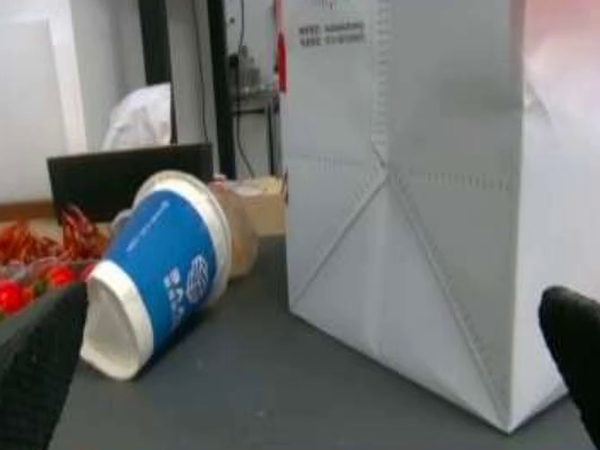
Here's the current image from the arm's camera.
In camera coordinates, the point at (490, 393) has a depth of 0.25 m.
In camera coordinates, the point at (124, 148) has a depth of 0.79 m.
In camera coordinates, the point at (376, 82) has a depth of 0.30 m.
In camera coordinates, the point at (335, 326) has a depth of 0.35 m.
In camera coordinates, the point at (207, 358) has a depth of 0.34 m.
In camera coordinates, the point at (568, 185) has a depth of 0.24 m.
